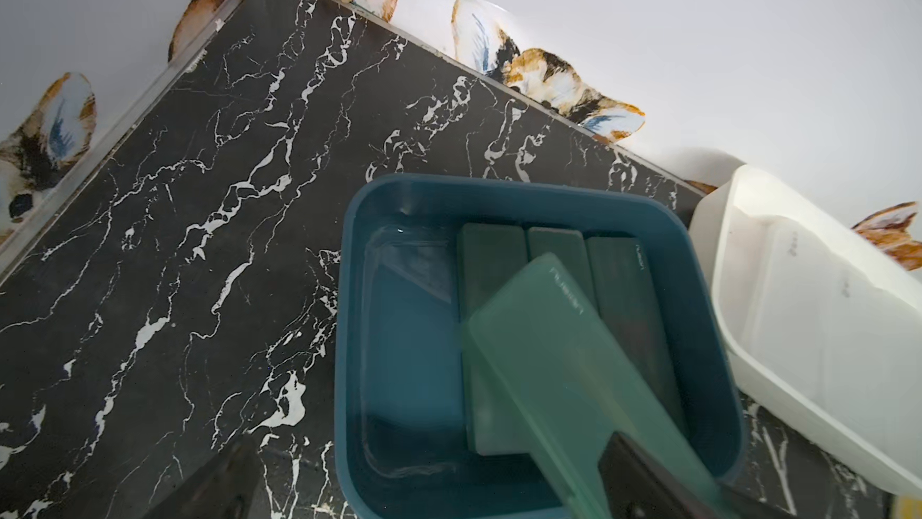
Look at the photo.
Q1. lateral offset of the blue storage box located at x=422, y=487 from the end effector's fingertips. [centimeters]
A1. 1.0 cm left

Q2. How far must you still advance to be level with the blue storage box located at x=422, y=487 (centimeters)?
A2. 11.5 cm

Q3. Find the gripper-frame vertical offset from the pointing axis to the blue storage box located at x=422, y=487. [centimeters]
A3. 20.4 cm down

